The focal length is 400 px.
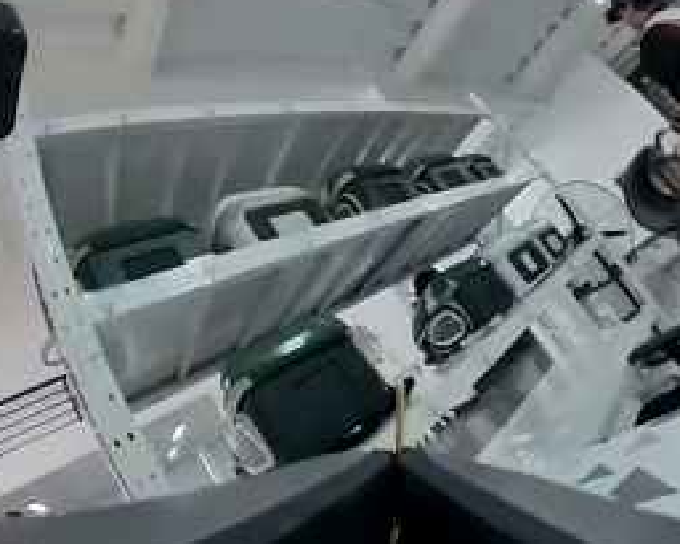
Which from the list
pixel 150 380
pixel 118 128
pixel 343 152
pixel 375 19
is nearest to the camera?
pixel 118 128

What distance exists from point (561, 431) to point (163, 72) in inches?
88.62

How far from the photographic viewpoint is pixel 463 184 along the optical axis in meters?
1.476

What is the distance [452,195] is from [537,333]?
1.303 m

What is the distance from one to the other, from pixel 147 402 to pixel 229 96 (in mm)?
1503

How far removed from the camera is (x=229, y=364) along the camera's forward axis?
76.0cm

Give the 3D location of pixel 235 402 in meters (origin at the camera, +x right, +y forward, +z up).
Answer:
(-0.196, 0.727, -0.238)

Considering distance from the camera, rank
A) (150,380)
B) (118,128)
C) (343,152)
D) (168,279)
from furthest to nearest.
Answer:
1. (343,152)
2. (150,380)
3. (118,128)
4. (168,279)

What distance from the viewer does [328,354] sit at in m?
0.805

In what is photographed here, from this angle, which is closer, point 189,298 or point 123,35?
point 189,298

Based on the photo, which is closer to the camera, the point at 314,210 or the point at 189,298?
the point at 189,298

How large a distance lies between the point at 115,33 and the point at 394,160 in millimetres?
1439

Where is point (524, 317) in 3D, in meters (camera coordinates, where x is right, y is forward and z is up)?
(0.505, 1.029, -0.130)

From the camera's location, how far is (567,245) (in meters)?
1.727

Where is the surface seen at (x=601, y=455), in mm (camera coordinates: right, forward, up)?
(442, 576, -329)

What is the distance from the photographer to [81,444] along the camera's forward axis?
5.443 m

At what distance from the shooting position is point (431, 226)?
4.675ft

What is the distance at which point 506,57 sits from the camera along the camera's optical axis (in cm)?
367.1

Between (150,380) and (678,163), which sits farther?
(150,380)

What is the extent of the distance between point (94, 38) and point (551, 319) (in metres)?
2.698

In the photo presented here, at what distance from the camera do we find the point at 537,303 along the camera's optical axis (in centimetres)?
110.3

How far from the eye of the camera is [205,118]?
95.1 centimetres

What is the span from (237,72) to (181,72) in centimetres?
31.9
